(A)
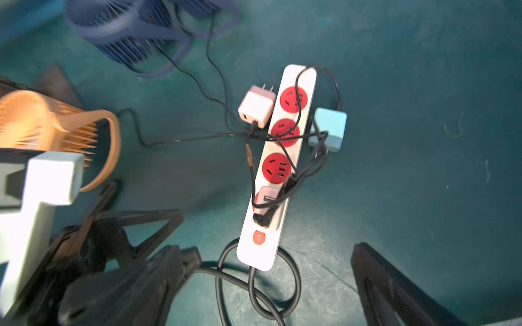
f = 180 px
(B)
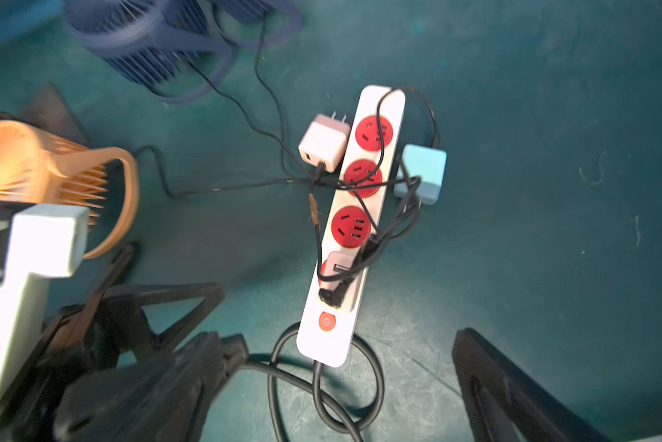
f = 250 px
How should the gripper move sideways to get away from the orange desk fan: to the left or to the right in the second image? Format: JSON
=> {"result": "right"}
